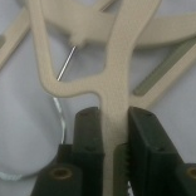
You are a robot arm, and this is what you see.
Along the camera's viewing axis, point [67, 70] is 15.3 cm out.
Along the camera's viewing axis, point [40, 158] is 13.9 cm out.
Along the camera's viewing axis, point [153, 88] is 14.9 cm out.
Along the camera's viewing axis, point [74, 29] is 15.3 cm out.
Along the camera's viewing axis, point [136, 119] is 8.7 cm out.
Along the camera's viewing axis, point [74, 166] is 7.0 cm out.
